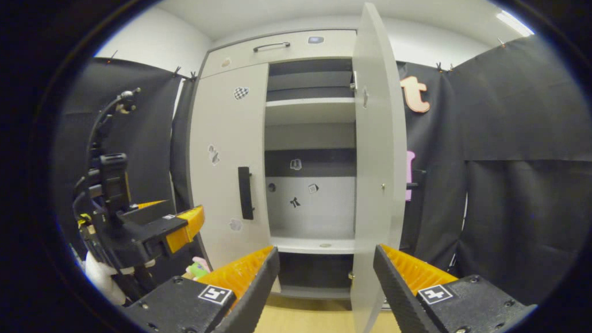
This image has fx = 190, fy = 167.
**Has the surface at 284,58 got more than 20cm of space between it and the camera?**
Yes.

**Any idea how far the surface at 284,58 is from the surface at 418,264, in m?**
About 0.566m.

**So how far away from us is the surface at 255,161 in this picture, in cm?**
About 45.7cm.

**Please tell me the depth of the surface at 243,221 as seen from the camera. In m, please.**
About 0.471m.

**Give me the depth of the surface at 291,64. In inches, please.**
About 18.6in.

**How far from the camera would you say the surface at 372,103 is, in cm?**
About 25.3cm.

